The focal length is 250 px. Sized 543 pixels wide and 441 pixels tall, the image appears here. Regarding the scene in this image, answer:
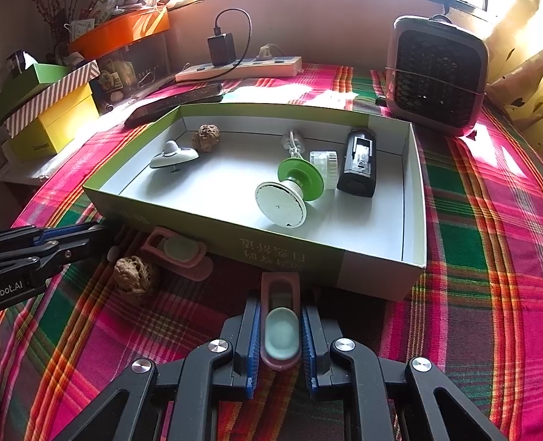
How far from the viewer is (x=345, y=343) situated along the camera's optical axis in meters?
0.076

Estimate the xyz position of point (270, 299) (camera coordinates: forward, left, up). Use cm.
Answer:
(11.2, 0.0, -3.6)

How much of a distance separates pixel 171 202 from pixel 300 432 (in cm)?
17.9

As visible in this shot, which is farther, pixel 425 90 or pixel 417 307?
pixel 425 90

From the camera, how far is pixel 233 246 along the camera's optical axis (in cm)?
13.0

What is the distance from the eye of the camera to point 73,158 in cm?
30.9

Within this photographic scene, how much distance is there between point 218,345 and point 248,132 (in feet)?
0.710

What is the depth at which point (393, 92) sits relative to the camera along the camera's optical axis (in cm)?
23.6

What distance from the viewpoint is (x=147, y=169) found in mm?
229

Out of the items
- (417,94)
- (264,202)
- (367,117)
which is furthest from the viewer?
(417,94)

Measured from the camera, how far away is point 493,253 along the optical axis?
0.128m

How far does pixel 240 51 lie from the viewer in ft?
1.727

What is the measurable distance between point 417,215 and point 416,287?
41mm

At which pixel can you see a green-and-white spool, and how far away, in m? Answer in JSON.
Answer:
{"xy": [292, 192], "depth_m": 0.136}

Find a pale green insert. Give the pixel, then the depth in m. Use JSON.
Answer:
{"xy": [280, 323], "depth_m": 0.101}

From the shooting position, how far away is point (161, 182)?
21.1 cm

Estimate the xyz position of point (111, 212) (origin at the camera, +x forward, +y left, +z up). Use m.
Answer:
(0.168, 0.124, 0.008)

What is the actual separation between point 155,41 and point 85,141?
1.156ft

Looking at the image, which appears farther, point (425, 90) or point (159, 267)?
point (425, 90)
